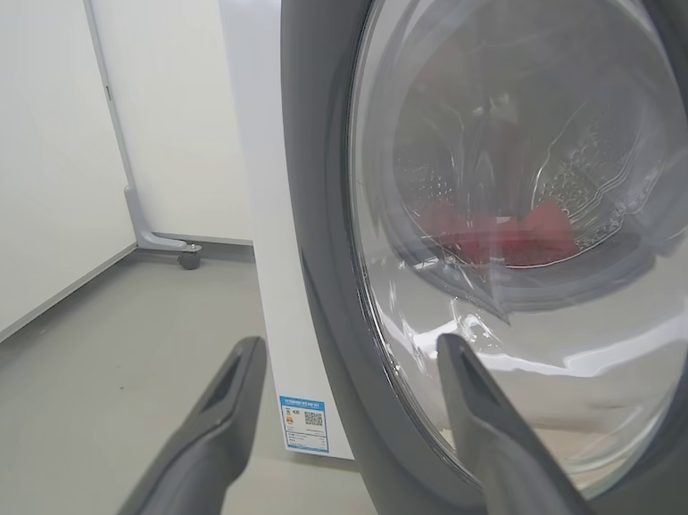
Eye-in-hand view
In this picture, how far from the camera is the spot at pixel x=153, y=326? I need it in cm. 92.6 cm.
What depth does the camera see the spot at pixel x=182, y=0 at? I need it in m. 0.939 m.
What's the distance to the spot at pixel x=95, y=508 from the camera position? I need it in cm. 55.0 cm.
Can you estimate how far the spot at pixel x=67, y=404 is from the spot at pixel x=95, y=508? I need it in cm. 23.7 cm.
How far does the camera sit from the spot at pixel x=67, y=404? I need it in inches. 28.4 in.
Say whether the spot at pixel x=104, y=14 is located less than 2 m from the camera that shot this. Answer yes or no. Yes.
